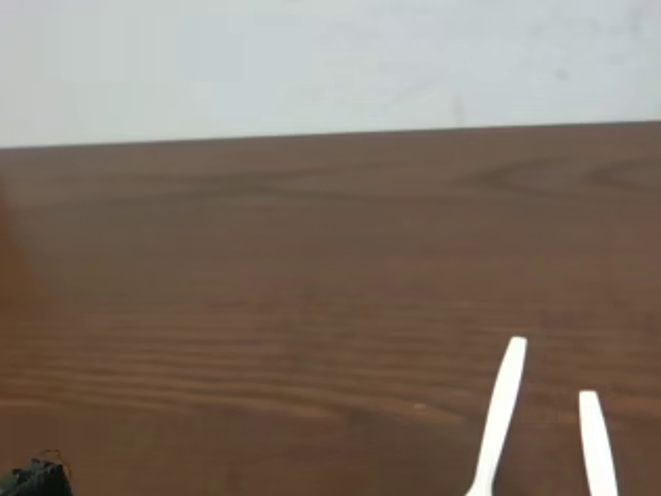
Question: Can you tell me which is farther away, the spot at (x=166, y=30) or the spot at (x=122, y=312)?
Answer: the spot at (x=166, y=30)

Question: Is it the spot at (x=172, y=151) or the spot at (x=421, y=423) that's farther from the camera?
Answer: the spot at (x=172, y=151)

Question: what depth is the spot at (x=201, y=222) at
A rough figure will do.
Answer: approx. 54 cm

Question: I'd like to know which is nearer the camera: the spot at (x=191, y=149) or the spot at (x=641, y=394).
Answer: the spot at (x=641, y=394)

Question: Report the point-to-point distance between the spot at (x=191, y=149) and the spot at (x=166, y=30). A rough figure will do.
Answer: approx. 11 cm

